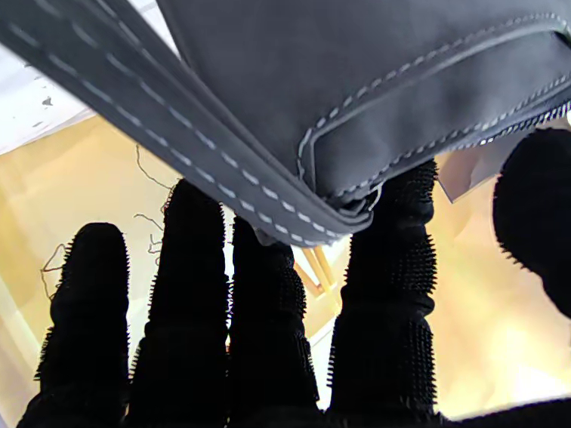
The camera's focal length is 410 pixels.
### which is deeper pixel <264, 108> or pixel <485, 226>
Pixel <485, 226>.

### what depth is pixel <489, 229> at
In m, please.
0.78 m.

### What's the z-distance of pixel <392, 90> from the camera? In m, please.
0.09 m.

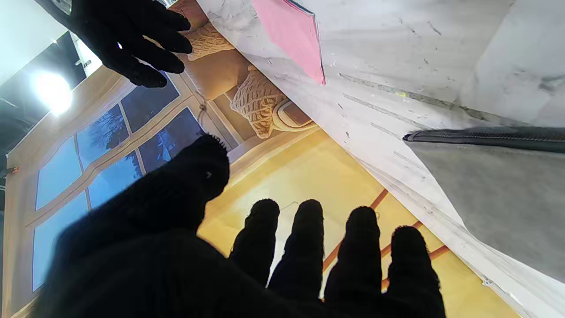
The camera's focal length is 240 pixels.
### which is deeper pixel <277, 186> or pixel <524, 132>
Pixel <277, 186>.

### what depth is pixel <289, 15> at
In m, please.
0.32 m.

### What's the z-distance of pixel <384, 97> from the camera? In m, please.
0.27 m.

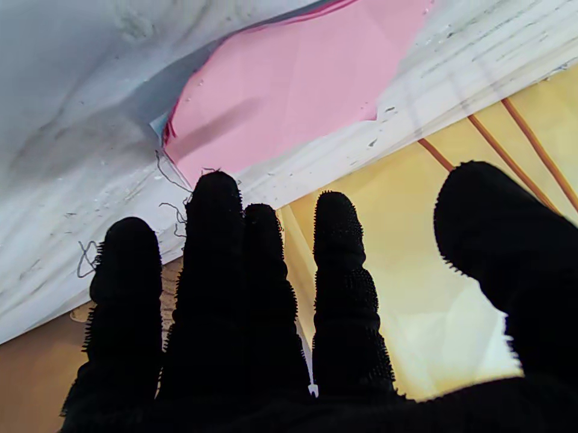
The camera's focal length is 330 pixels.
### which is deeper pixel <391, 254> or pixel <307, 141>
Pixel <391, 254>.

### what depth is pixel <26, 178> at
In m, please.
0.14 m.

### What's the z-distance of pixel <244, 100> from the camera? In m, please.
0.17 m.

